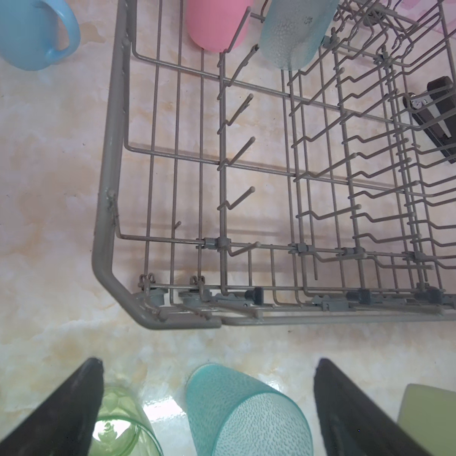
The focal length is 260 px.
**What distance is the pink cup at (214, 18) from the robot's fingertips (m)? Format: JSON**
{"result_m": 0.323}

**How far would my fingertips travel in a straight line to get to the teal dimpled tumbler at (244, 418) (m)? Format: JSON**
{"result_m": 0.107}

**Hey, is the dish rack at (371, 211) within 0.9 m of your fingertips right now? Format: JSON**
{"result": true}

